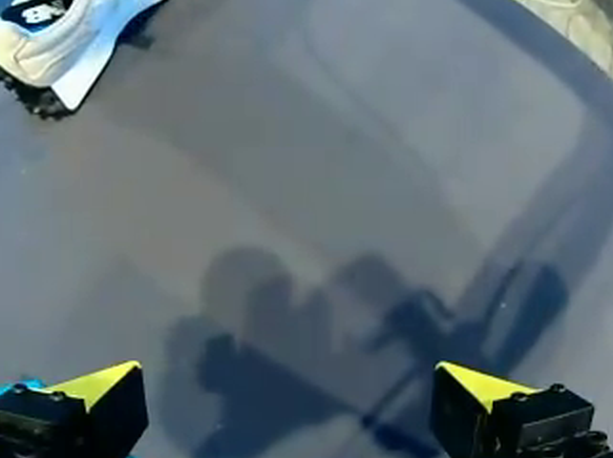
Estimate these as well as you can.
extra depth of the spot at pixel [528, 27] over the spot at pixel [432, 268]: 6.4 centimetres
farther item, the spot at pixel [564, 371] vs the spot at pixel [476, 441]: The spot at pixel [564, 371]
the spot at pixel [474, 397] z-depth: 9.2 centimetres
